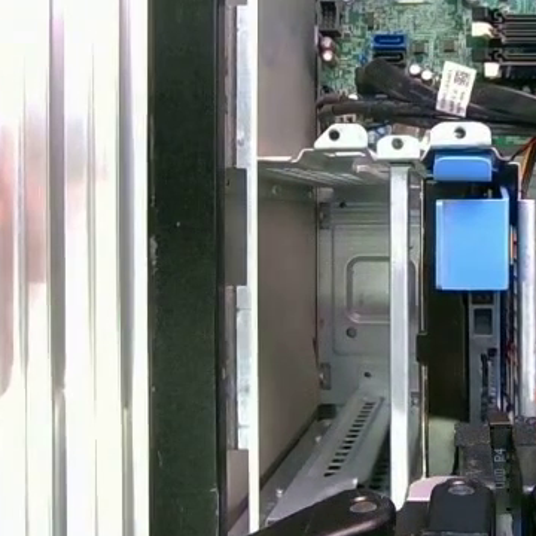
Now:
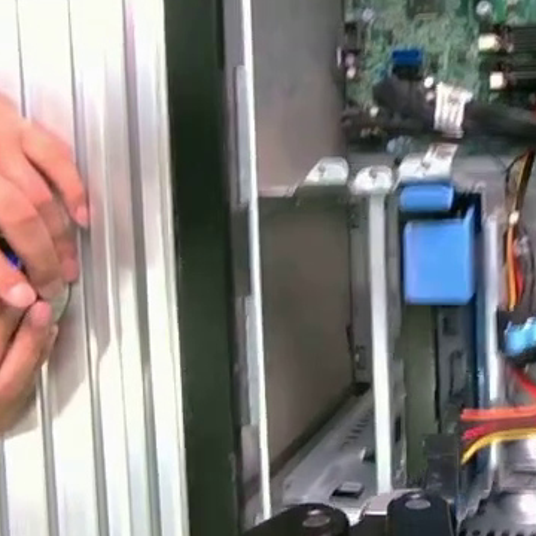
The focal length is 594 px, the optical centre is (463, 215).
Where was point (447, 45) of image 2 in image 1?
[433, 33]
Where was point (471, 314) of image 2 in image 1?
[503, 309]
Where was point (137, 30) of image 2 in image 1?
[69, 1]
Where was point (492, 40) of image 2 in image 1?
[485, 29]
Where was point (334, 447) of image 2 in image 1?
[318, 475]
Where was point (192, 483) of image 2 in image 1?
[160, 525]
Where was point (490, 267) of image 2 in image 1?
[529, 253]
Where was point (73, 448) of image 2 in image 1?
out of view
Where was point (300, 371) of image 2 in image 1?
[272, 388]
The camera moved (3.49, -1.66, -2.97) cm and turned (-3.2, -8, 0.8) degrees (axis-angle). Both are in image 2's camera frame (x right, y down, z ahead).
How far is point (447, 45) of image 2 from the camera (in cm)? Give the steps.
Match in image 1: (433, 33)
Lens distortion: small
With the camera's turn undone = (433, 33) rotated by (3.2, 8, -0.8) degrees = (514, -5)
Shift in x = 514 - 447 = 67 px
Pixels from centre = 514 - 463 = 51 px
Depth = (focal length * move right - pixels from centre * move ahead) / shift = (594 * 3.49 - 51 * (-2.97)) / 67 = (2073.06 - (-151.47)) / 67 = 2224.53 / 67 = 33.2 cm
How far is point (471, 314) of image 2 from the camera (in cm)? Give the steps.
Match in image 1: (503, 309)
Lens distortion: small
With the camera's turn undone = (503, 309) rotated by (3.2, 8, -0.8) degrees = (588, 276)
Shift in x = 588 - 471 = 117 px
Pixels from centre = 588 - 463 = 125 px
Depth = (focal length * move right - pixels from centre * move ahead) / shift = (594 * 3.49 - 125 * (-2.97)) / 117 = (2073.06 - (-371.25)) / 117 = 2444.31 / 117 = 20.9 cm
